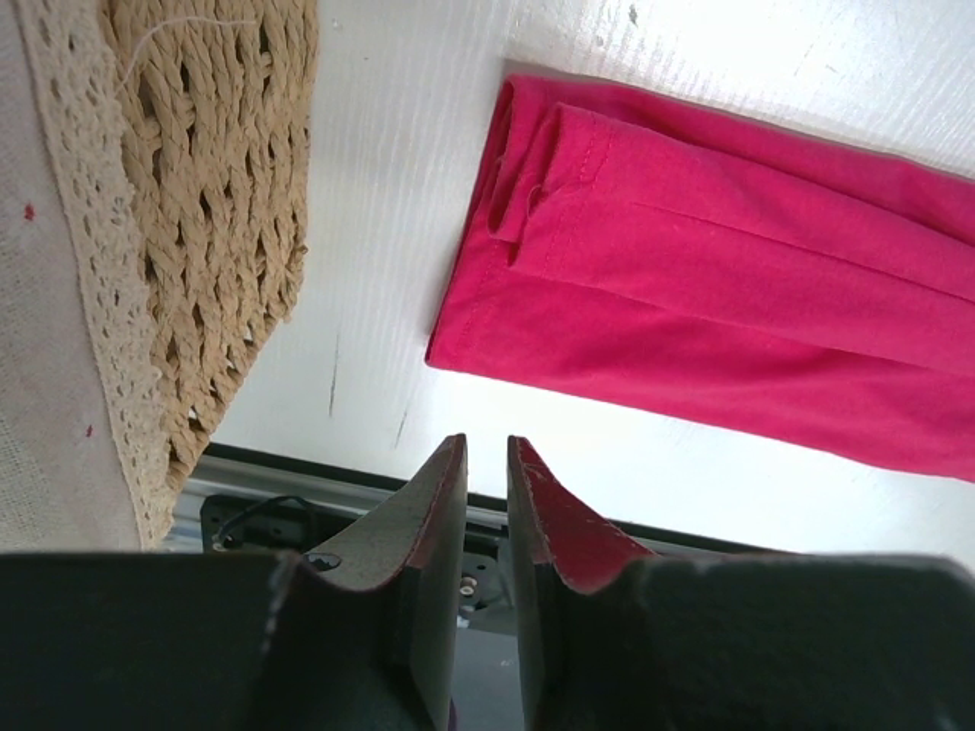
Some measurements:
### Should a rope on the woven basket at (215, 98) be pulled leftwards to centre it in the frame?
no

### A card covers exactly one half of the image, right or left. Which half must it be if the part of the pink cloth at (672, 258) is hidden?
right

### Suppose the image were accidentally flipped left-to-right. On which side of centre would the pink cloth at (672, 258) then be, left or right?
left

### Is the woven basket at (215, 98)'s pixel x-coordinate greater than half the image width?
no

